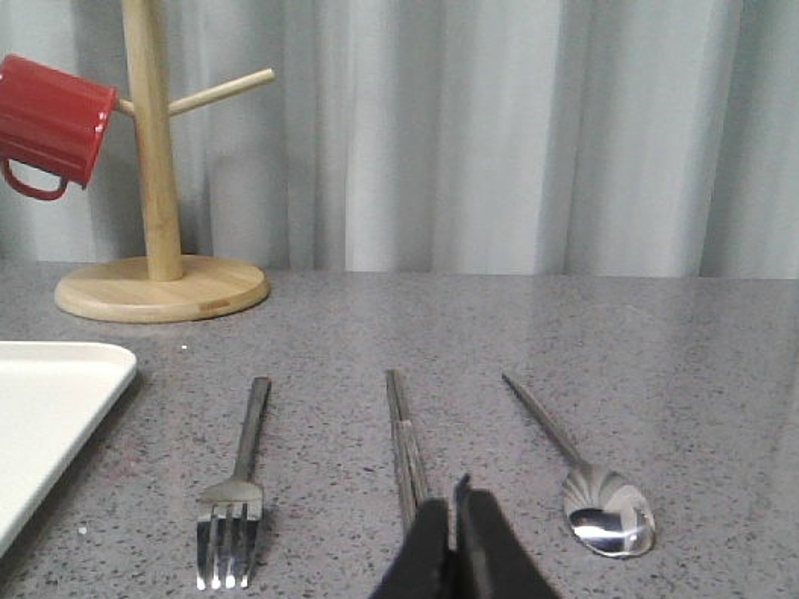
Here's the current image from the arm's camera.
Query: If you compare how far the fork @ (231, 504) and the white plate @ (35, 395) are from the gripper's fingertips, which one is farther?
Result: the white plate
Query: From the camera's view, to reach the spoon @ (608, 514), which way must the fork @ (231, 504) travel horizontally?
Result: right
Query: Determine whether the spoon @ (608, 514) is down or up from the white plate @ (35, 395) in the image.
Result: down
